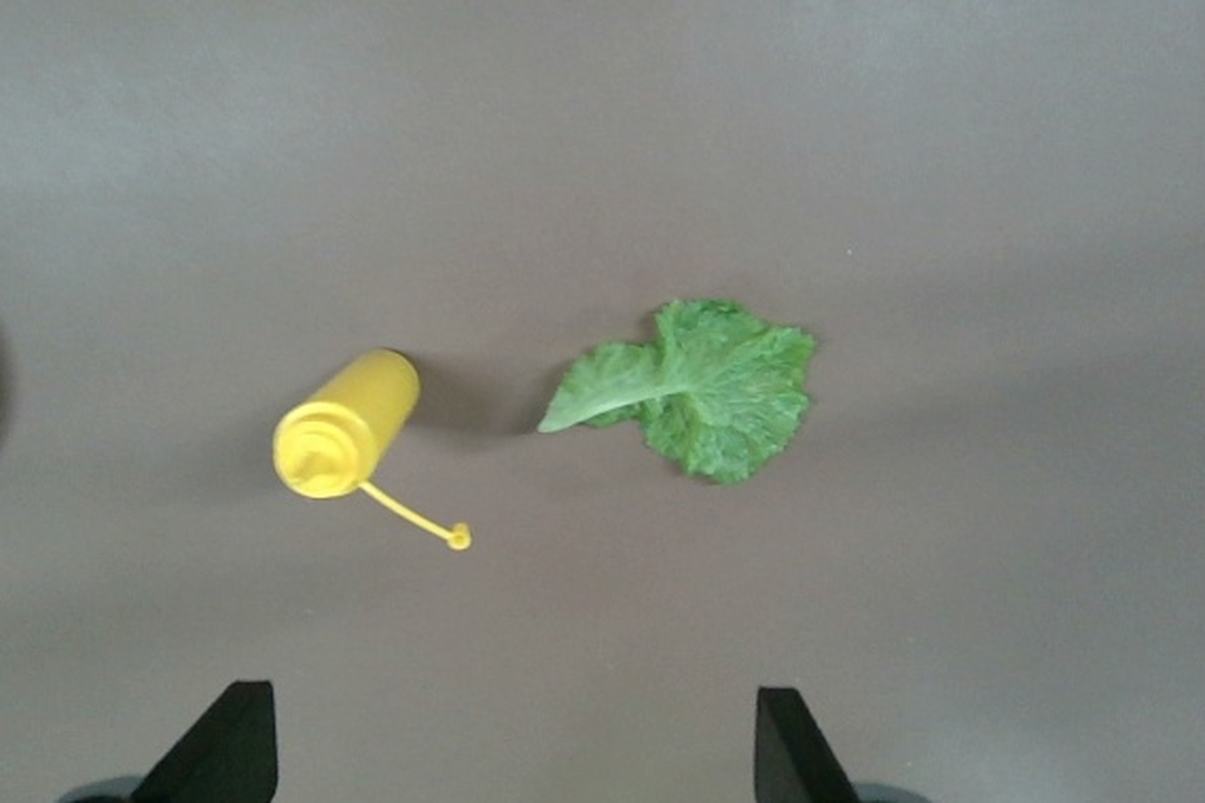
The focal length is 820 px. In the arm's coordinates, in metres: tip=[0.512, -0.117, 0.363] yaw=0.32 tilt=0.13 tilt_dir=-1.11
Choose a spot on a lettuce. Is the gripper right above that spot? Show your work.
Lettuce: at (697, 386)
Where the gripper would land: (542, 360)
Error right in the image ~ 0.096 m
Error up in the image ~ -0.014 m
Image right, in the arm's axes = (cos(yaw), sin(yaw)) = (cos(0.32), sin(0.32)) = (0.949, 0.315)
Image up, in the arm's axes = (-sin(yaw), cos(yaw)) = (-0.315, 0.949)
Move = error right * image right + error up * image up = 0.096 * (0.949, 0.315) + (-0.014) * (-0.315, 0.949) = (0.096, 0.017) m
New position = tip + move = (0.512, -0.117) + (0.096, 0.017) = (0.608, -0.100) m
Distance to move = sqrt(0.096**2 + 0.017**2) = 0.097 m
Lined up (within 0.02 m)? 0.097 >= 0.02, so no
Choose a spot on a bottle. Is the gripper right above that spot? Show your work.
Bottle: at (344, 426)
Where the gripper would land: (542, 360)
Error right in the image ~ -0.090 m
Error up in the image ~ -0.003 m
Image right, in the arm's axes = (cos(yaw), sin(yaw)) = (cos(0.32), sin(0.32)) = (0.949, 0.315)
Image up, in the arm's axes = (-sin(yaw), cos(yaw)) = (-0.315, 0.949)
Move = error right * image right + error up * image up = -0.090 * (0.949, 0.315) + (-0.003) * (-0.315, 0.949) = (-0.084, -0.031) m
New position = tip + move = (0.512, -0.117) + (-0.084, -0.031) = (0.428, -0.148) m
Distance to move = sqrt((-0.084)**2 + (-0.031)**2) = 0.090 m
Lined up (within 0.02 m)? 0.090 >= 0.02, so no
